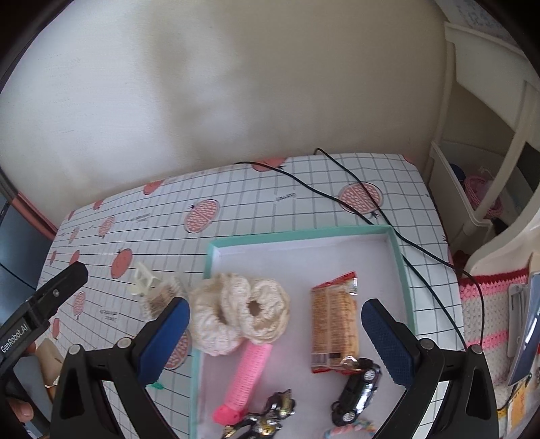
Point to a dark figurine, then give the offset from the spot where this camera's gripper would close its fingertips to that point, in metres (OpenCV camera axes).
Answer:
(270,415), offset (-0.004, 0.126, 0.010)

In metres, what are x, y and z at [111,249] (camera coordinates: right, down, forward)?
(-0.357, 0.024, 0.356)

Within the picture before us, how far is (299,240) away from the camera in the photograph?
249 millimetres

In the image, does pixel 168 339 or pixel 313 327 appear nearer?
pixel 168 339

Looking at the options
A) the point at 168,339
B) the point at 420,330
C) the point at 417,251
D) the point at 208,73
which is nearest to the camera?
the point at 168,339

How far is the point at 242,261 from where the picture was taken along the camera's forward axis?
266mm

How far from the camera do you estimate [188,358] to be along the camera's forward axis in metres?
0.21

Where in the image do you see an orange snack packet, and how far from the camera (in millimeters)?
(334, 331), 172 millimeters

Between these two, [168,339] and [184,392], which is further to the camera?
[184,392]

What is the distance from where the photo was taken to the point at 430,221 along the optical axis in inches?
9.26

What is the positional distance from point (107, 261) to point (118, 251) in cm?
4.3

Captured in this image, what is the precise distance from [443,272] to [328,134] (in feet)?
1.07

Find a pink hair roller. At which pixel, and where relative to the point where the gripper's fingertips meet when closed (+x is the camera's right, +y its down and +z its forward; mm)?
[248,375], offset (-26, 97, 41)

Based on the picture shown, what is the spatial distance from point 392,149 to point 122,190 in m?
0.80

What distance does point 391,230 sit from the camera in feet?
0.70

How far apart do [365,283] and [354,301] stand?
3.9 centimetres

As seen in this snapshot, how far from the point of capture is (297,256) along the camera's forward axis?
25.3 cm

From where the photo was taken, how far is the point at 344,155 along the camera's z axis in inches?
13.09

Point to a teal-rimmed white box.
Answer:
(304, 235)

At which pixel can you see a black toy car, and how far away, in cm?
(358, 395), 13.4 cm

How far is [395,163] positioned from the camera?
0.995 feet

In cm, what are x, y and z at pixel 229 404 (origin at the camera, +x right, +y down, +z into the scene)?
(-4.4, 16.5, 15.4)
